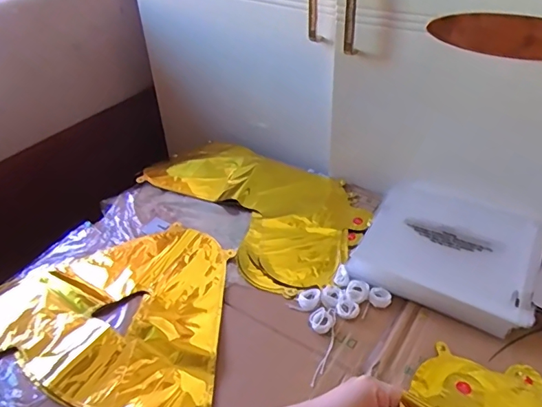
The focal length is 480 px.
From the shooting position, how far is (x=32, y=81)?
3.442 ft

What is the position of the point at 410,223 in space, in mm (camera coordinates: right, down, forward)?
(203, 29, 699)

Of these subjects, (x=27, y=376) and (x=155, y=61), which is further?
(x=155, y=61)

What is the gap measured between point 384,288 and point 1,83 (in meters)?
0.84

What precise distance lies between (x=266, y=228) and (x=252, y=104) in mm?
602

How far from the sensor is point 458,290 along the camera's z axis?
602mm

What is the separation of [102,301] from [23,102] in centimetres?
63.4

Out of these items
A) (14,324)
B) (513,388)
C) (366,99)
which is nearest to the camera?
(513,388)

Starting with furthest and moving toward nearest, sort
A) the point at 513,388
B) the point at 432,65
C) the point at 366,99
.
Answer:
the point at 366,99
the point at 432,65
the point at 513,388

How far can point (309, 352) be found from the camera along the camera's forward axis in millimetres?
561

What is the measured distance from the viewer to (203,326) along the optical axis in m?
0.59

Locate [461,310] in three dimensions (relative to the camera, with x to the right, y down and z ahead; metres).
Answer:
(0.232, 0.131, 0.587)

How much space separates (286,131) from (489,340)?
791 millimetres

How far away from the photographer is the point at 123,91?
1355 mm

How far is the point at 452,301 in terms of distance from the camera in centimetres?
59.4

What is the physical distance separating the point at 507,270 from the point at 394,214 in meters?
0.17

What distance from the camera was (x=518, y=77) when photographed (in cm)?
61.6

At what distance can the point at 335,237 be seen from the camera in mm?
704

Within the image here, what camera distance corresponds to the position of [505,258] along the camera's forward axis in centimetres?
63.5

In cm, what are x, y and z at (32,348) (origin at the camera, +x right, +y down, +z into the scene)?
(-29.4, 17.9, 58.1)

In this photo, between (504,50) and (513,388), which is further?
(504,50)

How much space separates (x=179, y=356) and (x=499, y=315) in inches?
14.95

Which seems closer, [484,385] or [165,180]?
[484,385]
